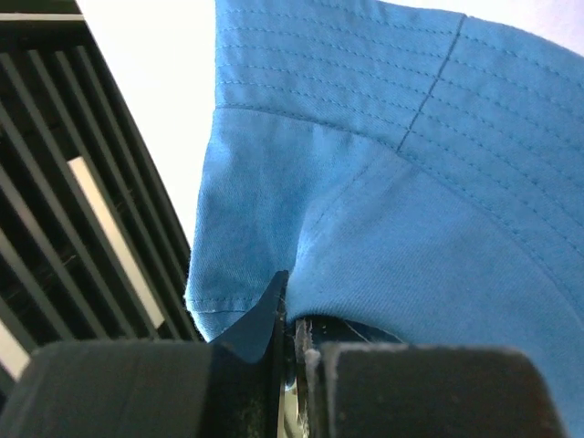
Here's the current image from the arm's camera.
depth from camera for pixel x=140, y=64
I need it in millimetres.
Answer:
~647 millimetres
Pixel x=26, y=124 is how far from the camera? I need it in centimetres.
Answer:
~155.0 centimetres
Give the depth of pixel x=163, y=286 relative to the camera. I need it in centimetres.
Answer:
~227.6 centimetres
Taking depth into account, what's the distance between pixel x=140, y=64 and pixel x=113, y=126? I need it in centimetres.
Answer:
~150.2 centimetres
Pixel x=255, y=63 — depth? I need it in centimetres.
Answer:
~15.8 centimetres
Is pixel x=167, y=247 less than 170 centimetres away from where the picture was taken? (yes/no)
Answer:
No
